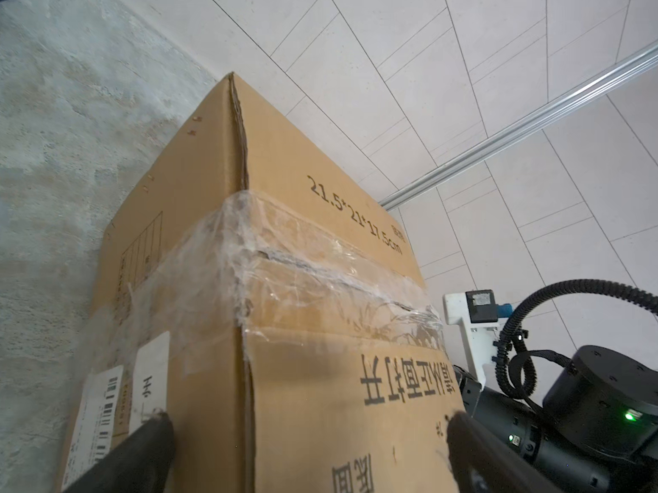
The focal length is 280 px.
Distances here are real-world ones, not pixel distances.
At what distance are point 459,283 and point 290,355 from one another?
789 mm

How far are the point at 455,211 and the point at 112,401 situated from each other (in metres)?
0.862

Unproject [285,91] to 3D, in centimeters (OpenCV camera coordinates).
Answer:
(-8.6, -27.4, 55.2)

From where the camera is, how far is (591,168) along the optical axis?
0.690m

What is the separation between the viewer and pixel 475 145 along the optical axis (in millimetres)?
815

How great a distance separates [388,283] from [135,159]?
28.1cm

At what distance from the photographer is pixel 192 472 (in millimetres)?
77

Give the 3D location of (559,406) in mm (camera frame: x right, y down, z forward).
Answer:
(185, 122, 235)

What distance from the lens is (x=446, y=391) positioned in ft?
0.639

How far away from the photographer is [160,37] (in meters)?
0.394

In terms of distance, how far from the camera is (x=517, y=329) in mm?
290

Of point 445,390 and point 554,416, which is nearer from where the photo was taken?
point 445,390

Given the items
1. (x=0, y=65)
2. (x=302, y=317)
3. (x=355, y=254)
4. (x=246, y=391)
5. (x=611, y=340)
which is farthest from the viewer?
(x=611, y=340)

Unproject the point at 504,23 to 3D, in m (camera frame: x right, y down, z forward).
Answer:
(0.300, -0.359, 0.539)

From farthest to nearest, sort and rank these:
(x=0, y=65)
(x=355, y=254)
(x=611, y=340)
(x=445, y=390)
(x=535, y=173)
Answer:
(x=535, y=173) > (x=611, y=340) > (x=0, y=65) > (x=445, y=390) > (x=355, y=254)

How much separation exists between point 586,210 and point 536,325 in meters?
0.262

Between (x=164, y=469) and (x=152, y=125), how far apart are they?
0.346m

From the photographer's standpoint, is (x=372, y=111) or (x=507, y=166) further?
(x=507, y=166)

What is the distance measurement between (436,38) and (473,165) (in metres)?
0.389

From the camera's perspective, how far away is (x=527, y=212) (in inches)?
29.22

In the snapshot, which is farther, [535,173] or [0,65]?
[535,173]

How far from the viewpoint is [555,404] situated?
0.783 ft

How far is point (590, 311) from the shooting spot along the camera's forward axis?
25.17 inches
